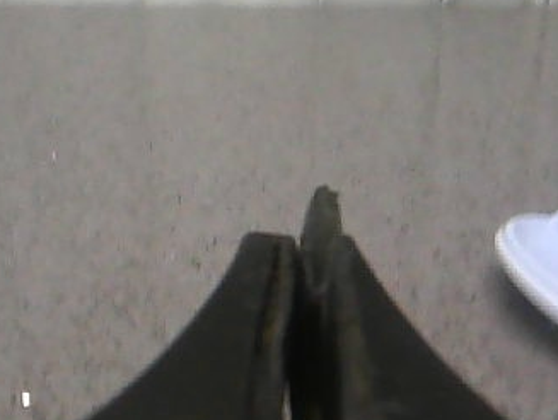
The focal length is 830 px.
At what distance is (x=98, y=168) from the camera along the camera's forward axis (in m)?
0.473

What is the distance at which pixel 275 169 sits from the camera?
47.1cm

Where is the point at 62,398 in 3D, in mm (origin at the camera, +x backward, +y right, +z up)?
(-316, -78, -67)

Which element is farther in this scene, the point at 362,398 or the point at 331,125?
the point at 331,125

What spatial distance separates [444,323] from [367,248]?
0.062 metres

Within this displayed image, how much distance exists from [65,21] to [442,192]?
0.407 metres

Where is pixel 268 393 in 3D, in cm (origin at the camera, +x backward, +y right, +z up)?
(-8.5, -0.1, -1.8)

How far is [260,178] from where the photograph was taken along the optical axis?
0.463 m

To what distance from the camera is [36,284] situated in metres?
0.378

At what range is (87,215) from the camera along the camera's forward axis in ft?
1.405

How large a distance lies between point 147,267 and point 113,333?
1.85 inches

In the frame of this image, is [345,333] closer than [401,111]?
Yes

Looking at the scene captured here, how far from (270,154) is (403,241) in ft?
0.378

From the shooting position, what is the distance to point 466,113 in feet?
1.782

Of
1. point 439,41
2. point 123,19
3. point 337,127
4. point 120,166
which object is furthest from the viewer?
point 123,19

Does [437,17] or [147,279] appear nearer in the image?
[147,279]

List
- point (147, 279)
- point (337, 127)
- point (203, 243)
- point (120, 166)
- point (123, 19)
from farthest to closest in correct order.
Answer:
point (123, 19)
point (337, 127)
point (120, 166)
point (203, 243)
point (147, 279)

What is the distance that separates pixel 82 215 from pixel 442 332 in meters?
0.189

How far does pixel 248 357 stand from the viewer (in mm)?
86

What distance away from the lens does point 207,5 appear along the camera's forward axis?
2.493ft

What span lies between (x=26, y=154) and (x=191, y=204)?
0.376ft

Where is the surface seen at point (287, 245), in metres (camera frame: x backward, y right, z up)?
(-0.118, 0.001, -0.005)

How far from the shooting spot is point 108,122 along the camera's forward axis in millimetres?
528
